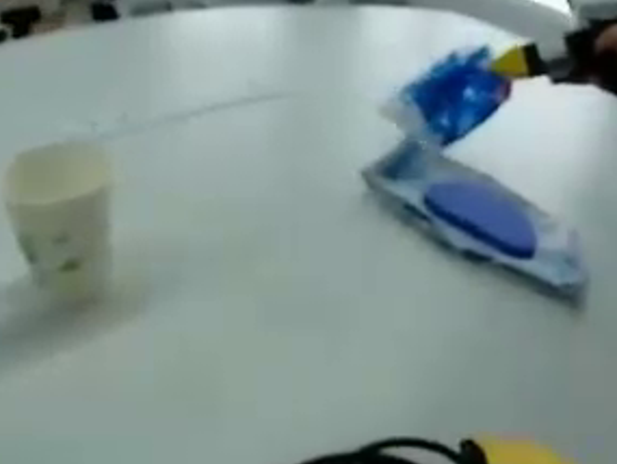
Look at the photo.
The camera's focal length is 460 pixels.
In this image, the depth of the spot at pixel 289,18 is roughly 109.1 centimetres.
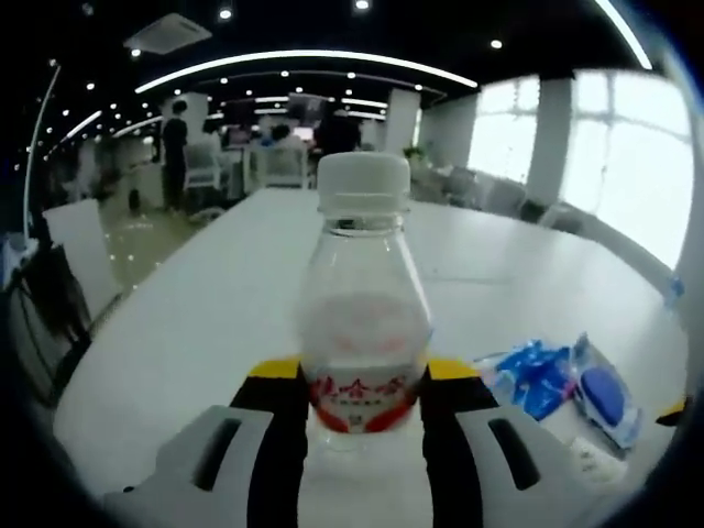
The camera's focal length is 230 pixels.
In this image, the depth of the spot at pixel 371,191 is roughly 6.4 centimetres.
